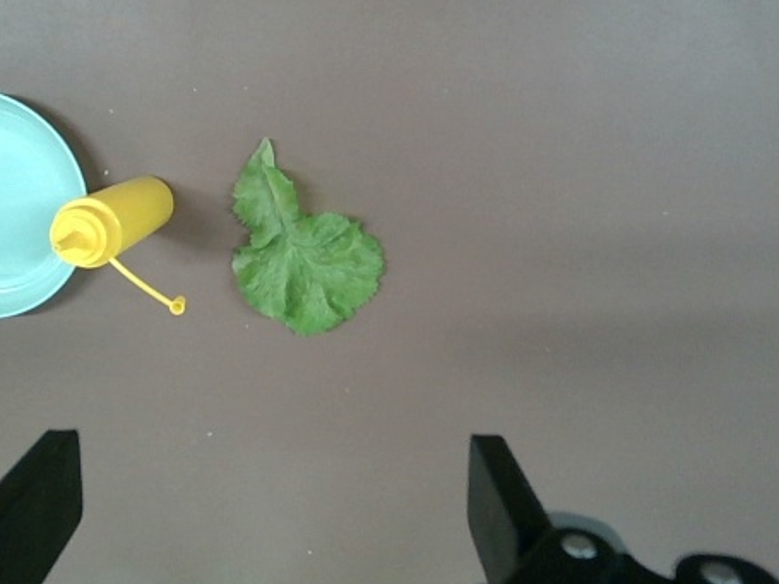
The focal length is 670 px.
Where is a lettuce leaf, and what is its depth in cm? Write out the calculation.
Location: (305, 262)
Edge pixels: (233, 198), (355, 310)
Size in the image = sqrt((355 - 233)^2 + (310 - 198)^2) = 166 px
Actual size: about 14.4 cm
Distance = focal length * actual size / size in the image = 670 * 14.4 / 166 = 58.1 cm
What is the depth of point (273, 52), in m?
0.548
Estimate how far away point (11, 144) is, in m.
0.565
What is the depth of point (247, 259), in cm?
57.2
